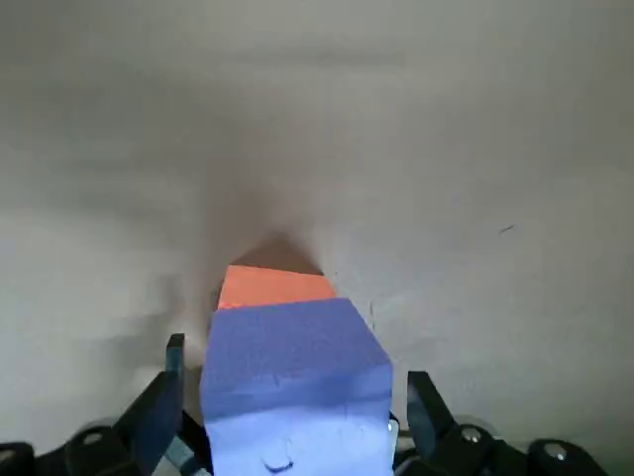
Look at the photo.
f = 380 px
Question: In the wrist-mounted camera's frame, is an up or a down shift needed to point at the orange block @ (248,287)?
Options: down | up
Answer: up

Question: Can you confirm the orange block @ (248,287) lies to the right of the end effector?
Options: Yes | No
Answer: No

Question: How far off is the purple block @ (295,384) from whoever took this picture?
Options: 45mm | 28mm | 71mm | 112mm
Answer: 112mm

